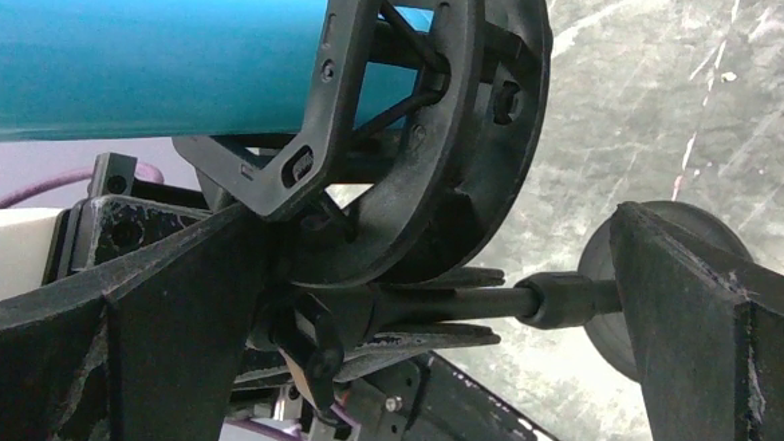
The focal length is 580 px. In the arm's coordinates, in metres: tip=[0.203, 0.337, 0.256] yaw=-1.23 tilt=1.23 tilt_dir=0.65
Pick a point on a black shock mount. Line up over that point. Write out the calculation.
Black shock mount: pixel (422, 74)
Spot straight below the gripper: (442, 212)
Error right in the image ≈ 0.028 m (measured in the arm's xy plane; from this camera angle, the point appears left of the landing spot)
Error up in the image ≈ 0.020 m
Image right, in the arm's axes = (cos(yaw), sin(yaw)) = (cos(-1.23), sin(-1.23)) = (0.334, -0.942)
Image up, in the arm's axes = (-sin(yaw), cos(yaw)) = (0.942, 0.334)
Move = error right * image right + error up * image up = 0.028 * (0.334, -0.942) + 0.020 * (0.942, 0.334) = (0.028, -0.020) m
New position = tip + move = (0.203, 0.337) + (0.028, -0.020) = (0.231, 0.317) m
Length of the move = sqrt(0.028^2 + (-0.020)^2) = 0.034 m
Lined up to begin with (within 0.02 m)? 0.034 >= 0.02, so no
